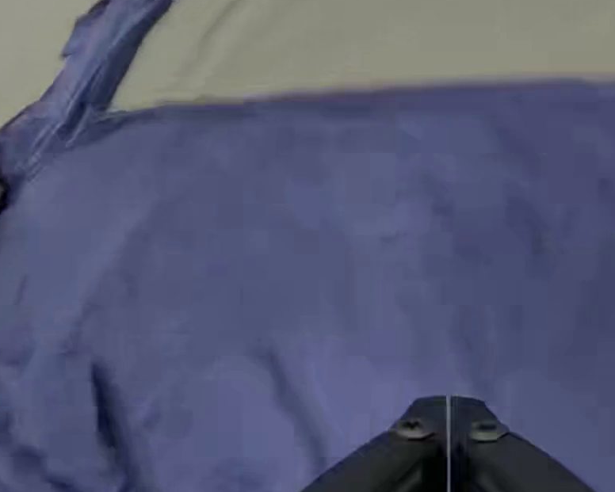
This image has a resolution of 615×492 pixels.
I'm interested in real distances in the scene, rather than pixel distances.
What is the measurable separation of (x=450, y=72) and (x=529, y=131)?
64 millimetres

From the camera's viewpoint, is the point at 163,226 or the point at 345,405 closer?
the point at 345,405

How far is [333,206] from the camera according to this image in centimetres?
24.2

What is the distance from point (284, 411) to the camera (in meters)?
0.214

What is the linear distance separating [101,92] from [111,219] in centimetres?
13.5

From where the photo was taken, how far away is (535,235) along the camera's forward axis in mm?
194

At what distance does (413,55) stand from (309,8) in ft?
0.342

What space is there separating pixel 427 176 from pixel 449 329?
0.264 ft

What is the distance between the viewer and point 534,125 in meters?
0.214

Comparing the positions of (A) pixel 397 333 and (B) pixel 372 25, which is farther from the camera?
(B) pixel 372 25

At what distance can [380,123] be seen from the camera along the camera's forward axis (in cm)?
24.9

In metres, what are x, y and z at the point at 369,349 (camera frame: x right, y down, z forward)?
(0.028, 0.049, 0.209)

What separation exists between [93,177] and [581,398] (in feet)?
1.128

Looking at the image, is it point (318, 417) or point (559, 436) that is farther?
point (318, 417)

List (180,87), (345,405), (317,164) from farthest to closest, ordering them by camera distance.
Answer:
(180,87)
(317,164)
(345,405)

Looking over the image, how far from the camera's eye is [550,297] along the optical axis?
18.3cm

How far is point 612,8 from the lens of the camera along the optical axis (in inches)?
8.86

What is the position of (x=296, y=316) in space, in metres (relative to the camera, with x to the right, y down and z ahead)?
(-0.006, 0.036, 0.231)

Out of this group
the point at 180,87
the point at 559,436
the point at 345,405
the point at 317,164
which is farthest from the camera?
the point at 180,87

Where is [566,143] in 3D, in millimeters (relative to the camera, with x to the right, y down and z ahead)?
(133, -54, 203)

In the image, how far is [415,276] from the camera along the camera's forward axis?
21.2cm

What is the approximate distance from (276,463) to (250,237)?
12.1 cm

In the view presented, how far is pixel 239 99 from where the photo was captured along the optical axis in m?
0.295
